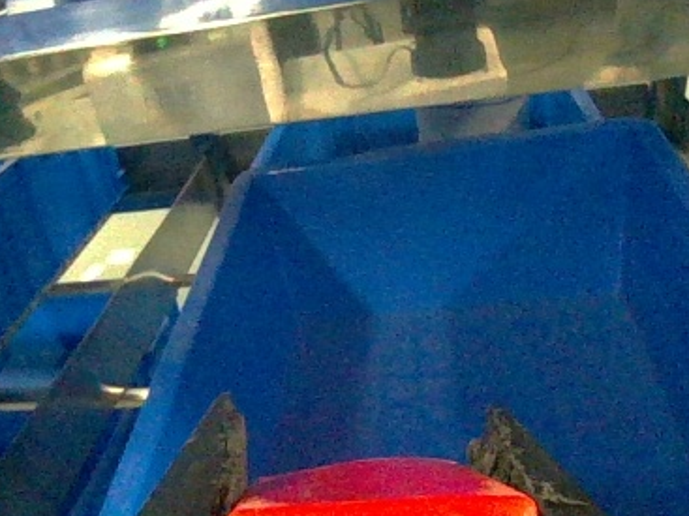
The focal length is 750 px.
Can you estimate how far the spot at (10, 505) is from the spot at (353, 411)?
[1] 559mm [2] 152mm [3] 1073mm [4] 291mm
4
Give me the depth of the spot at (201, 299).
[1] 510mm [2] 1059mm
1
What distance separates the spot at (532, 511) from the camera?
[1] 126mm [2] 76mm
2
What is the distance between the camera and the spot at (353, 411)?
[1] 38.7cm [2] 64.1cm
2
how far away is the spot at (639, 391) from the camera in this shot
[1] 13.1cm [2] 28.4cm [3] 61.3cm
3
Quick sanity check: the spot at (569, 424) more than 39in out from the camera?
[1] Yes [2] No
2
